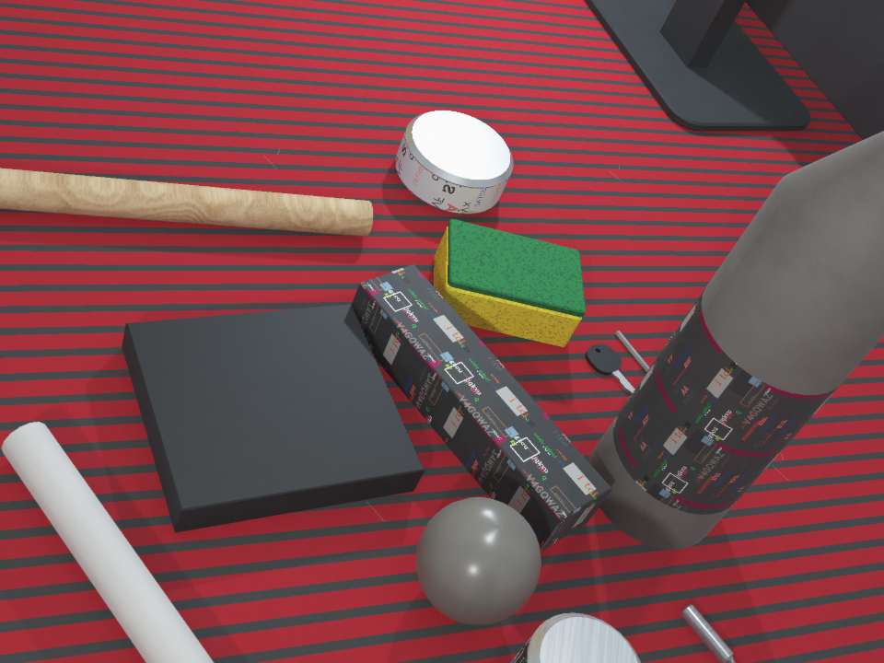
For the can at pixel (453,162), the width is 8.2 cm.
The physical width of the box at pixel (266,414) comes out to 14.3 cm.
The ball is approximately 6.5 cm in width.
In this photo, of the key at pixel (607,364) and the box at pixel (266,414), the one closer to the camera is the box.
In this photo, of the can at pixel (453,162) and the ball, the more distant one is the can.
